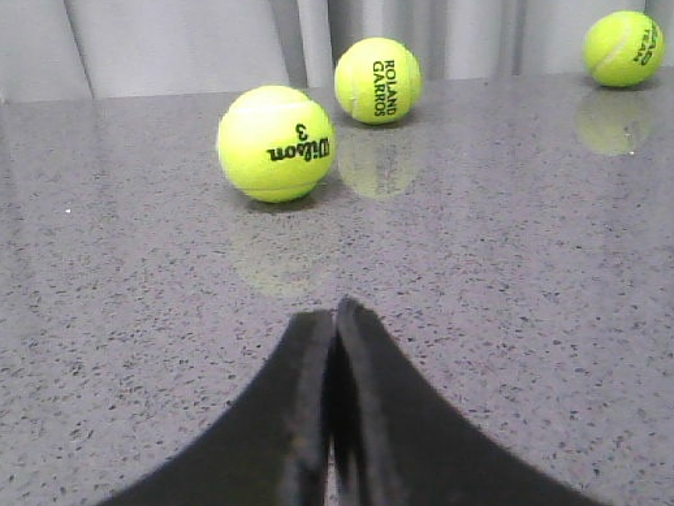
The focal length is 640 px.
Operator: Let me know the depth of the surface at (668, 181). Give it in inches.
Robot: I'd estimate 15.1 in.
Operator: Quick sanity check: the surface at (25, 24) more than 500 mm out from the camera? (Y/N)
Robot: Y
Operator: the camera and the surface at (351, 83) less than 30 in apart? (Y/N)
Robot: Y
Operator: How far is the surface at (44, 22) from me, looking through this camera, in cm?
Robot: 59.4 cm or so.
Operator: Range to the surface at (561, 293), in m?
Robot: Around 0.283 m.
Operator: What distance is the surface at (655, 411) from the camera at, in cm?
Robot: About 21.9 cm from the camera.
